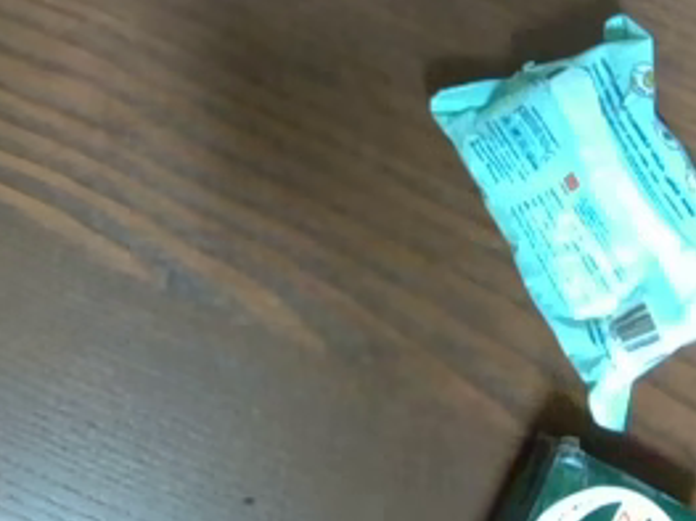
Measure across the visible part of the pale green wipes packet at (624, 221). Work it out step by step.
Physical span ≈ 10.0 cm
Edges: (541, 65), (689, 343)
Span in the image = √((689 − 541)² + (343 − 65)²) = 315 px
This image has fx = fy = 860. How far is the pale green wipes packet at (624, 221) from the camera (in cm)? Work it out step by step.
Distance = focal length × physical span / span in the image = 860 × 10.0 / 315 = 27.3 cm
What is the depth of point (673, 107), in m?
0.319
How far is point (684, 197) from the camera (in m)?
0.271
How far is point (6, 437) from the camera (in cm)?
28.0
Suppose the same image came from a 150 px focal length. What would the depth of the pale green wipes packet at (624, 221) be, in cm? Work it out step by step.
Distance = focal length × physical span / span in the image = 150 × 10.0 / 315 = 4.8 cm
